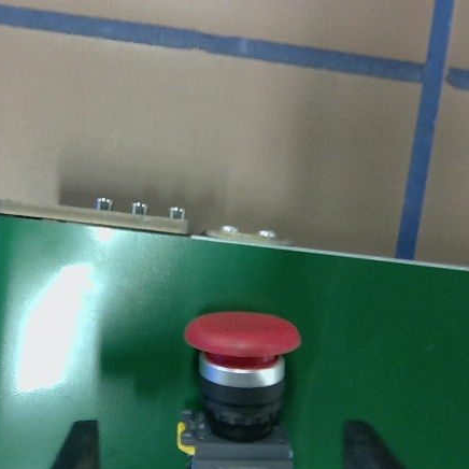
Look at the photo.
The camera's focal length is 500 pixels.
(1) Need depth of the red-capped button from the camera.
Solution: 18 centimetres
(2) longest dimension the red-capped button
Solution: 4 centimetres
